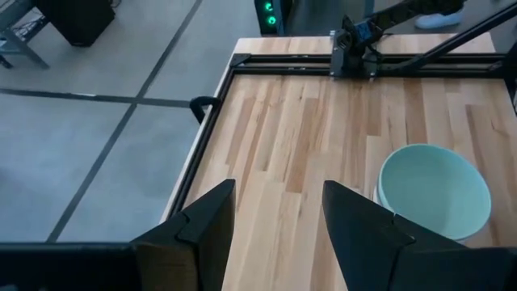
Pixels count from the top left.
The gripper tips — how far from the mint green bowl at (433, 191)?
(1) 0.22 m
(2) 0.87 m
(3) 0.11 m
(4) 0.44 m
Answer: (4)
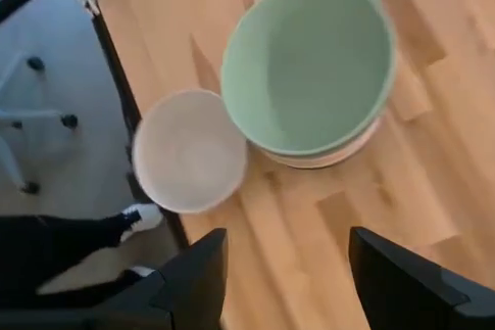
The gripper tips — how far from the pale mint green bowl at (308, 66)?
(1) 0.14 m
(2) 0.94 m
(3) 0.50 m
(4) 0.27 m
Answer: (4)
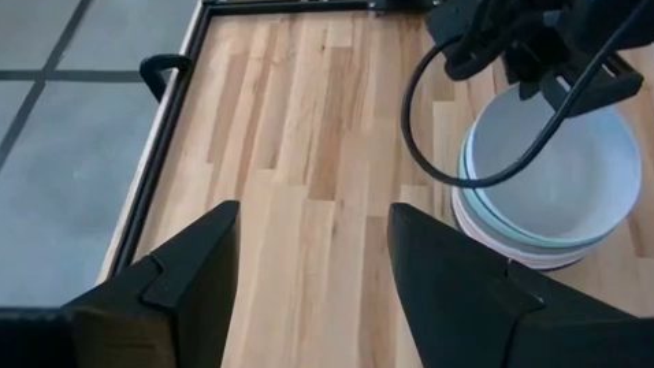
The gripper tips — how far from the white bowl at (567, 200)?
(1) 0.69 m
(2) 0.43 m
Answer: (2)
